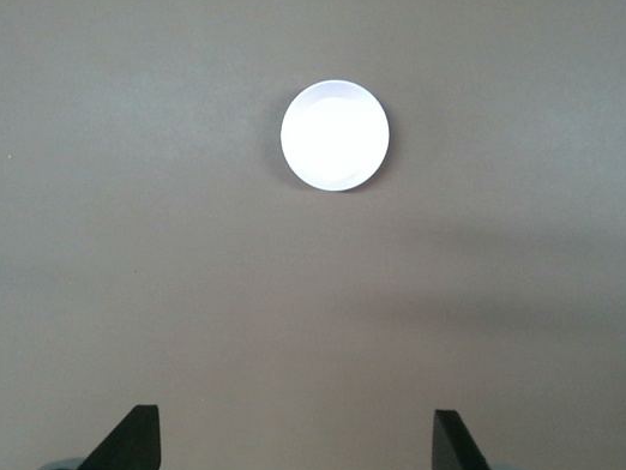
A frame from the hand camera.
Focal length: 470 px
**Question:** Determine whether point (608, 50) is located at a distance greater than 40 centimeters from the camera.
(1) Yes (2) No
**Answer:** 1

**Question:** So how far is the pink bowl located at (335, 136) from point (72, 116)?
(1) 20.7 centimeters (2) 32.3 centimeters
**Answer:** 2

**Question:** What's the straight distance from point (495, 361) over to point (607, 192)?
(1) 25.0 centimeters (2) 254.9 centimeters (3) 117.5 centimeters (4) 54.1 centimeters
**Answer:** 1

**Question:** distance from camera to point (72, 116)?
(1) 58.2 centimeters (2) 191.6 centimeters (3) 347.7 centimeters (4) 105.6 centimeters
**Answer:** 1

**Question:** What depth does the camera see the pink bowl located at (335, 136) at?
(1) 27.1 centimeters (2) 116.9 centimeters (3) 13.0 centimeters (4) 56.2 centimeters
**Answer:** 4

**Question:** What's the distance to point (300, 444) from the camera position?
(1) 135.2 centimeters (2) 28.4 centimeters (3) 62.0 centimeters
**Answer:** 3

